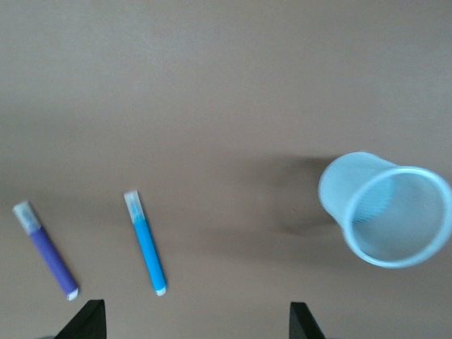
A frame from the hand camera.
(1) Viewed in portrait after a clockwise quarter-turn, does the pale blue cup lie toward the bottom or top?
Solution: bottom
(2) If I flick the pale blue cup sideways toward whichever left-or-right border of the image is farthest, does it go right or left?
Solution: left
